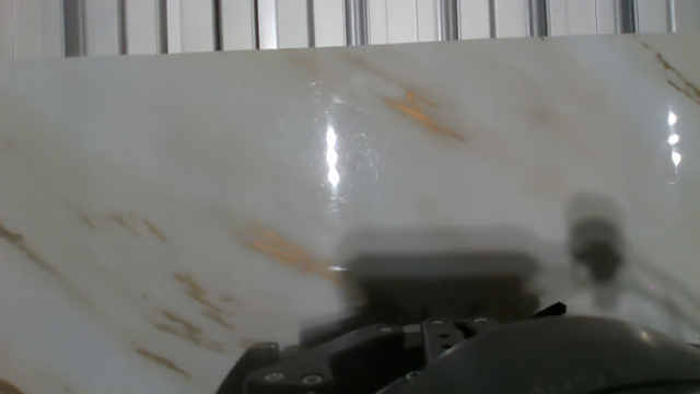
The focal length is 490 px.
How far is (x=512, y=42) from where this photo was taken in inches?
9.69

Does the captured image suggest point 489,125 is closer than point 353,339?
No

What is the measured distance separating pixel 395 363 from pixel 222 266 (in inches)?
5.33

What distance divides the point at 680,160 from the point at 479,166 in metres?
0.101

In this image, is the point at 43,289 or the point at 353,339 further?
the point at 43,289

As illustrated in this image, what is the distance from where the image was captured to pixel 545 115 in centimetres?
24.6

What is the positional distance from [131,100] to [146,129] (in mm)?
16

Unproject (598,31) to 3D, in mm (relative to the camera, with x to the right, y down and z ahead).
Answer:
(121, -84, 248)

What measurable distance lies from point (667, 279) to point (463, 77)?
0.142m

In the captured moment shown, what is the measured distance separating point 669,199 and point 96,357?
0.290 meters

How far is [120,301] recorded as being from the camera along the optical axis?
23.9 centimetres

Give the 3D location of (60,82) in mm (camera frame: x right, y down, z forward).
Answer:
(-144, -57, 241)

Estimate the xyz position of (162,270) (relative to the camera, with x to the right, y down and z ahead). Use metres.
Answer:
(-0.094, 0.035, 0.240)

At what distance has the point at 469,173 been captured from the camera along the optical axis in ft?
0.802

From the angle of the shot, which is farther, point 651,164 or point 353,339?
point 651,164

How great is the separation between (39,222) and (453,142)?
0.670 feet

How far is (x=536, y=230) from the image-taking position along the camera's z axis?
0.803ft

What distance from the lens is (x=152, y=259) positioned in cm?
24.0

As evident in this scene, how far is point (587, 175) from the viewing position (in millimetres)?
246

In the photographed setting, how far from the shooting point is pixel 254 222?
242mm

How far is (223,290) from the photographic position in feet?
0.790
